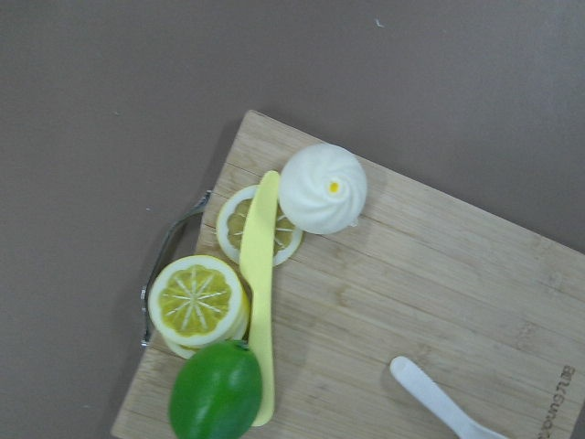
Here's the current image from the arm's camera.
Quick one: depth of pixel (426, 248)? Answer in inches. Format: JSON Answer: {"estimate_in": 12.1}
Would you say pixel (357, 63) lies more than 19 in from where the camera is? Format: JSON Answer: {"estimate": false}
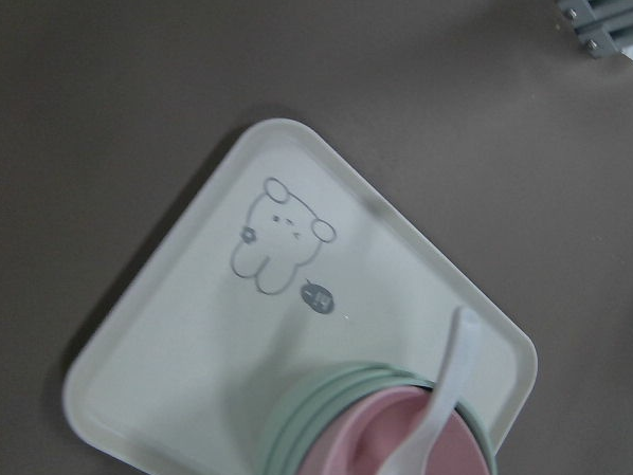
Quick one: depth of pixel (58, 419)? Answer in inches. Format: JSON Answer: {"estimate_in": 10.5}
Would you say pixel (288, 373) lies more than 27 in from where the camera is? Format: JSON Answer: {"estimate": false}
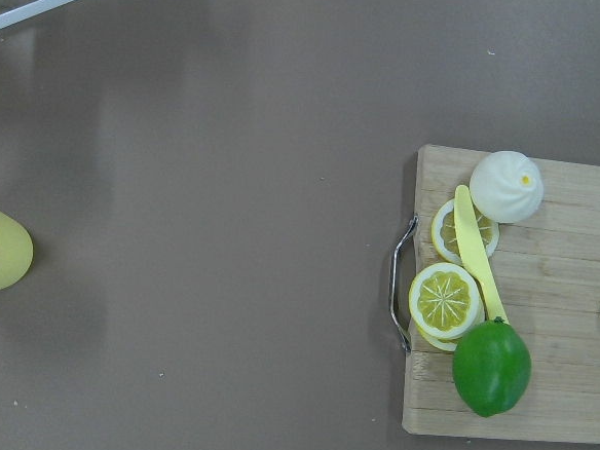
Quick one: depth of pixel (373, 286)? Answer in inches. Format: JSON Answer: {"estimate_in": 15.8}
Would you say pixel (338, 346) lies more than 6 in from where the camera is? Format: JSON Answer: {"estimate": true}
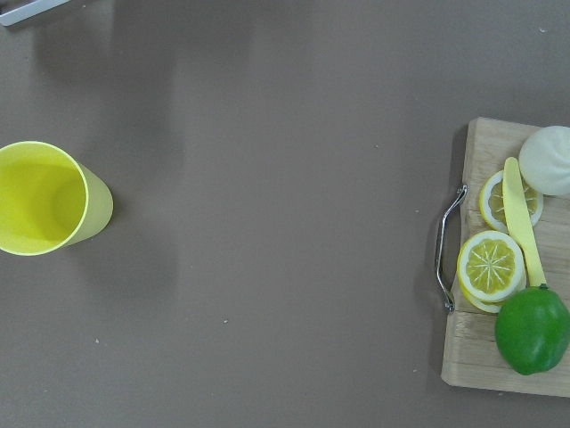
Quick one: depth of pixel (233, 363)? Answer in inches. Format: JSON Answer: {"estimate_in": 14.0}
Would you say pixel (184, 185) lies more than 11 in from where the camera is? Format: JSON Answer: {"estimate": true}
